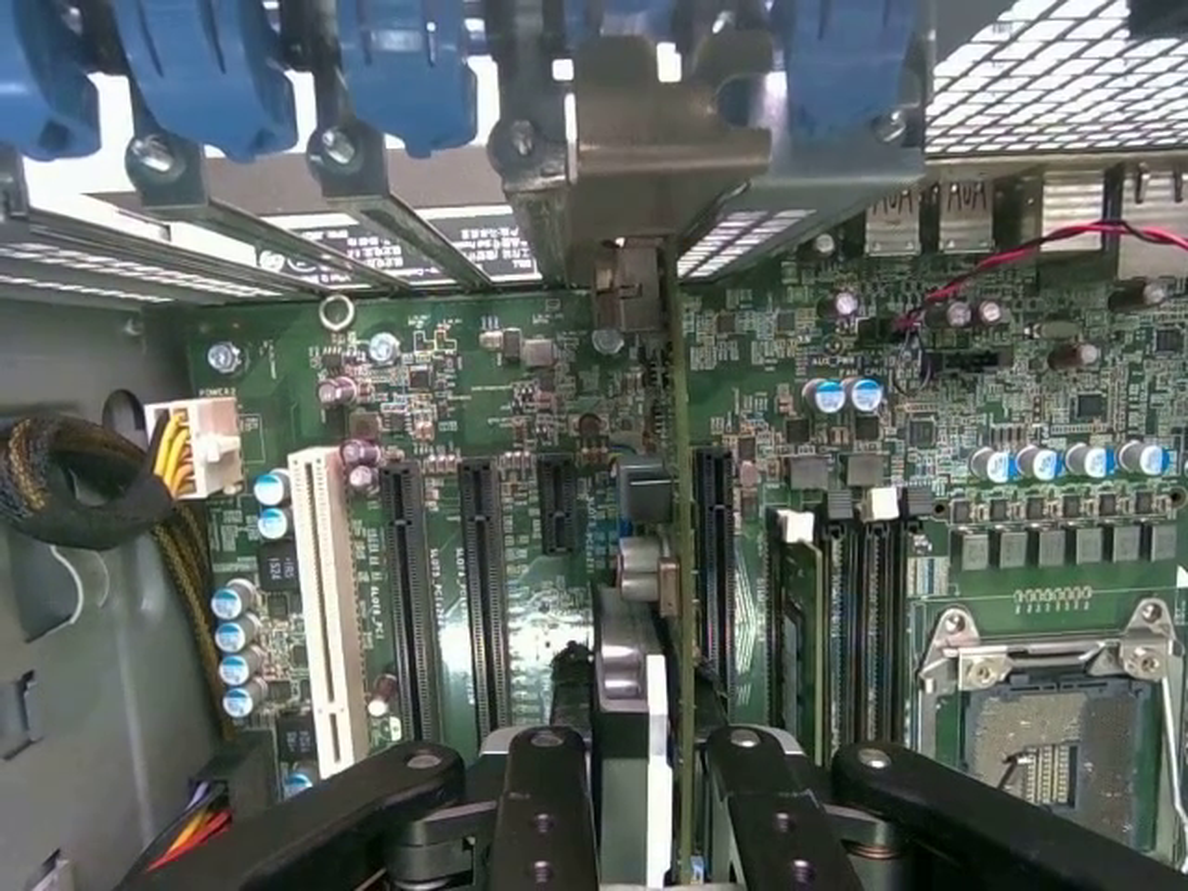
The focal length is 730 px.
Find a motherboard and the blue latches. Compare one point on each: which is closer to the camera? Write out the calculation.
Motherboard: pixel (503, 372), depth ≈ 19.1 cm
Blue latches: pixel (392, 77), depth ≈ 6.7 cm
Comparison: 6.7 < 19.1
Answer: blue latches
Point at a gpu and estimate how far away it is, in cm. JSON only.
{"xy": [641, 713], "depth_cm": 11.6}
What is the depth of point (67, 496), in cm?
13.4
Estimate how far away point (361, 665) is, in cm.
19.8
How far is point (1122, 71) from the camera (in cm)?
10.7
